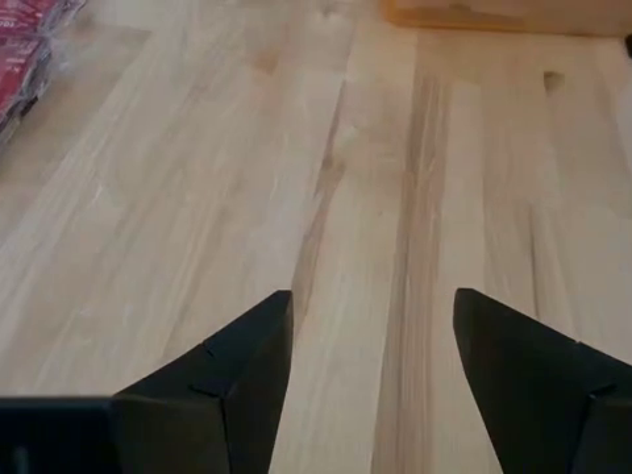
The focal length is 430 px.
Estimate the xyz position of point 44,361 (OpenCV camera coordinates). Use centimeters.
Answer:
(-11.3, 5.2, 18.1)

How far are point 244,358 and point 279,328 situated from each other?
0.019 m

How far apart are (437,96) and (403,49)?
0.175ft

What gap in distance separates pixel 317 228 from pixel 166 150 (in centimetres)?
10.0

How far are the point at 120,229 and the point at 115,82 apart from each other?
0.377 ft

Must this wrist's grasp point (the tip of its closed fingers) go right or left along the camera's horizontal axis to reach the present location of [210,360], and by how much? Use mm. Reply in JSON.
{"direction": "left", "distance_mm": 33}

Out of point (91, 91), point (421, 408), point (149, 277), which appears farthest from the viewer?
point (91, 91)

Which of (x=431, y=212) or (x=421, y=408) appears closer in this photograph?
(x=421, y=408)

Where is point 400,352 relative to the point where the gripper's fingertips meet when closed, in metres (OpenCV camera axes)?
(0.022, 0.031, 0.079)

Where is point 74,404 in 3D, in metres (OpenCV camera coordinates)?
(-0.020, 0.014, 0.036)

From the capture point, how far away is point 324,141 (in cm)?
25.5

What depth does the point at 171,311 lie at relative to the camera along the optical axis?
195 millimetres

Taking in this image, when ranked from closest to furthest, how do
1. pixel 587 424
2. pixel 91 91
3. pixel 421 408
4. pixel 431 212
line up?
1. pixel 587 424
2. pixel 421 408
3. pixel 431 212
4. pixel 91 91

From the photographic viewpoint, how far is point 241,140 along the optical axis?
25.3cm

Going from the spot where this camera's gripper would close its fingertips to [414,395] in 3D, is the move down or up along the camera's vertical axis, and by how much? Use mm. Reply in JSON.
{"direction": "down", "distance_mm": 47}

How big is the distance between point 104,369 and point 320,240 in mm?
111

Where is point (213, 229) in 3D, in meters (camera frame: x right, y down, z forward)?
(-0.051, -0.004, 0.219)

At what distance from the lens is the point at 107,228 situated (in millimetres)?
217

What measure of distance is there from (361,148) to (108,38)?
0.194m

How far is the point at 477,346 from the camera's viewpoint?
0.090 m

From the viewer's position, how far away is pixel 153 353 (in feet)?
0.604

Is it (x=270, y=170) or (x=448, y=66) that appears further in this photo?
(x=448, y=66)

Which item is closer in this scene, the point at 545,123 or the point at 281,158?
the point at 281,158

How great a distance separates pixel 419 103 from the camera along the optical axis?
10.93 inches

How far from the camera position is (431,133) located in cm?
26.3

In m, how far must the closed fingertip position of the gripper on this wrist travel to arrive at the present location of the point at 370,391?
0.083

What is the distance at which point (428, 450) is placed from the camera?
166 millimetres
